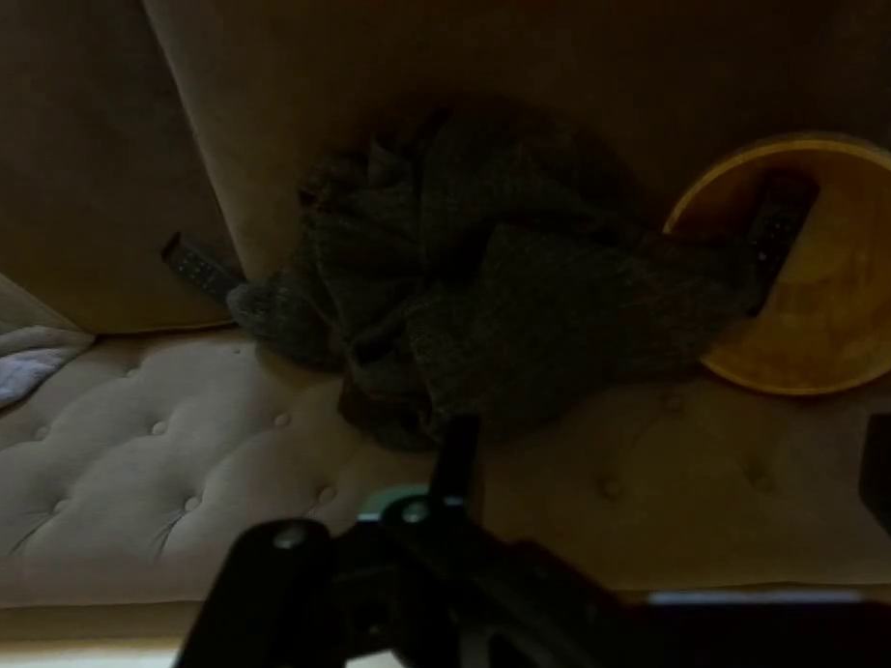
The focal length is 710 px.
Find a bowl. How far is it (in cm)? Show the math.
Pixel: (863, 280)
Opposite edges: (781, 136), (850, 388)
Span in the image = √((850 − 781)² + (388 − 136)²) = 261 px
True span ≈ 26.2 cm
Depth = focal length × true span / span in the image = 710 × 26.2 / 261 = 71.3 cm
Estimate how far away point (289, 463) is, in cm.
73.6
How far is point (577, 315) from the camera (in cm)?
67.8
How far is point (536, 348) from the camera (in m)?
0.673
